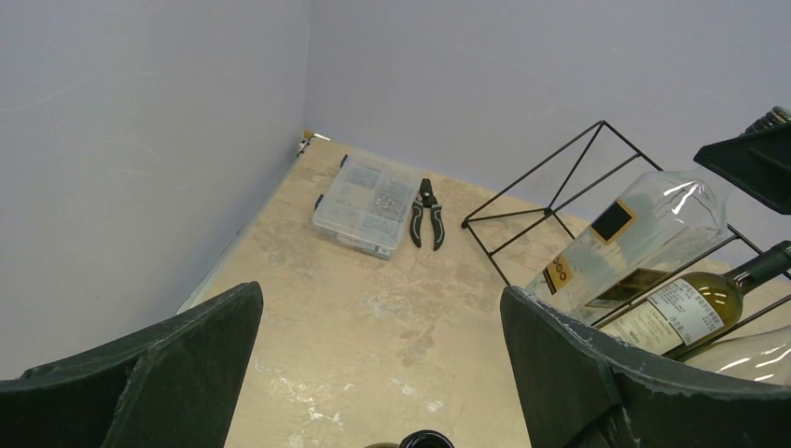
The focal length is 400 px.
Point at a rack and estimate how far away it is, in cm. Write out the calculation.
Position in the image: (550, 210)
Edges: (484, 253), (632, 144)
Size in the image = √((632 − 484)² + (253 − 144)²) = 184 px
True size ≈ 32.9 cm
Distance from the camera = focal length × true size / size in the image = 400 × 32.9 / 184 = 71.5 cm
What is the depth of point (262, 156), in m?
0.666
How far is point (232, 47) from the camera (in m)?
0.493
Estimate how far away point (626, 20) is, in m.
0.585
